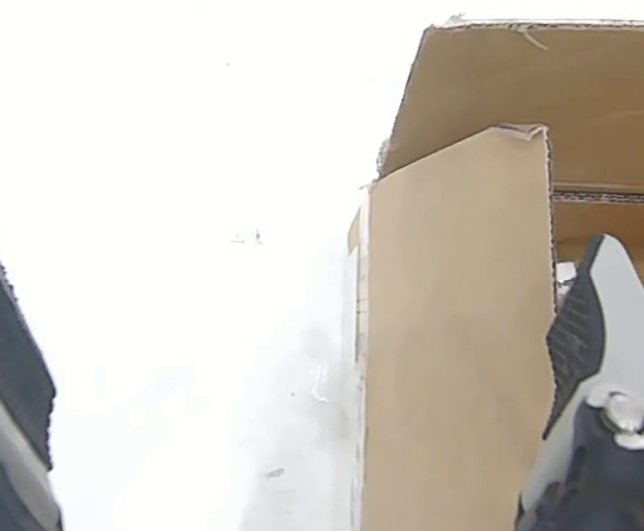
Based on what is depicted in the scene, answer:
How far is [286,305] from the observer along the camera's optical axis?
446 millimetres

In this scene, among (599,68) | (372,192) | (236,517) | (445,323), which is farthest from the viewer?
(236,517)

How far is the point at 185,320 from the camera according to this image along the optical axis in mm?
441

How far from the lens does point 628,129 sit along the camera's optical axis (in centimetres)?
22.9

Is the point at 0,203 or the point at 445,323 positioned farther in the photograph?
the point at 0,203

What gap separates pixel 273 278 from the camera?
447mm

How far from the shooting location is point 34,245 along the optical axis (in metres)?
0.440

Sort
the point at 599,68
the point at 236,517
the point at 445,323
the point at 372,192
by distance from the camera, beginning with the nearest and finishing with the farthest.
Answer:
the point at 599,68 < the point at 445,323 < the point at 372,192 < the point at 236,517

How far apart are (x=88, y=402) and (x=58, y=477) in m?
0.056

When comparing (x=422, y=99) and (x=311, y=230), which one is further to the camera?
(x=311, y=230)

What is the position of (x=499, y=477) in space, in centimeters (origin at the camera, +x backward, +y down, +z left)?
(-19.9, 6.7, -5.6)

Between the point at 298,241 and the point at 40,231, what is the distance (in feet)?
0.643

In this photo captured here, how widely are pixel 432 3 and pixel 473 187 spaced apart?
312 mm

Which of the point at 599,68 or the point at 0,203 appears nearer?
the point at 599,68

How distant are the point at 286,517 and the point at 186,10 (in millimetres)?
391

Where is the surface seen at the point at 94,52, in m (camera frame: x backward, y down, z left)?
(-0.454, -0.170, 0.181)

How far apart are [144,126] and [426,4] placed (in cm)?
24.4

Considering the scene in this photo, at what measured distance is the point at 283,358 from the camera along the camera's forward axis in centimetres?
44.2

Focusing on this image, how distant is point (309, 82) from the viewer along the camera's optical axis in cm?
46.1

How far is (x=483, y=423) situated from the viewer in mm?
206

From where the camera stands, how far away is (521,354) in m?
0.193

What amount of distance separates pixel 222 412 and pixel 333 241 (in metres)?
0.147

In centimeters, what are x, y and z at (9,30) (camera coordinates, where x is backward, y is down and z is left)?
(-45.2, -18.9, 25.3)
